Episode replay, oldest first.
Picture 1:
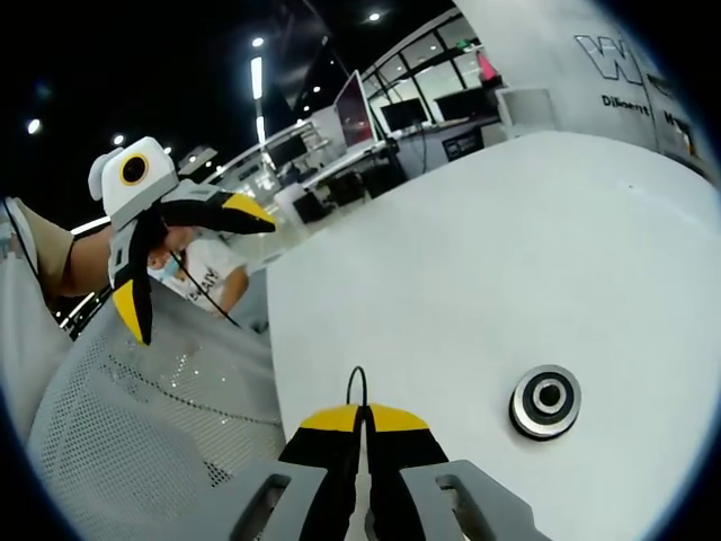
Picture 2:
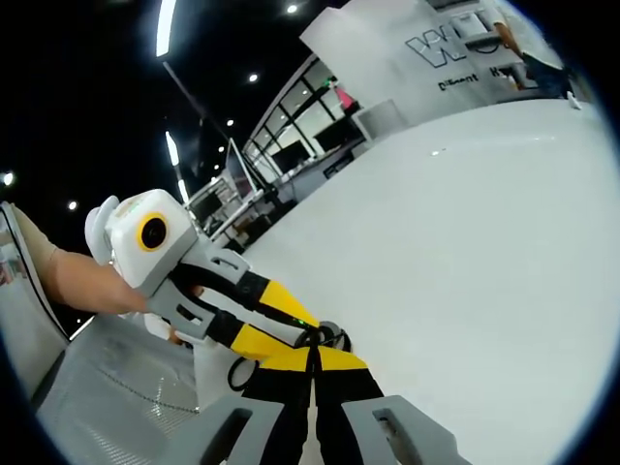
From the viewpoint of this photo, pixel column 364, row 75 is 164.4cm away.
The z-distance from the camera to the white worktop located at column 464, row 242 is 14.5cm.
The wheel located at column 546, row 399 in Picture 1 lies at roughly 8.6cm from the camera.
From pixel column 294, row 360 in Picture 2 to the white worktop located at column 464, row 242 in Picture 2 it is 16.5cm.
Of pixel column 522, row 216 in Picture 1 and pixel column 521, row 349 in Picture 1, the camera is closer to pixel column 521, row 349 in Picture 1.
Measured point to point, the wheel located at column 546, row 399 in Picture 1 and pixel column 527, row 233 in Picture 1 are 20.2cm apart.
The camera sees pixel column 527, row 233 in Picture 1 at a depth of 22.1cm.
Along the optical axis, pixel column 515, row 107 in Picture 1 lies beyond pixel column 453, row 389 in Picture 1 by 89.2cm.
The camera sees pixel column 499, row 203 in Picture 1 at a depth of 29.7cm.
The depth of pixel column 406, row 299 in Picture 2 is 14.3cm.
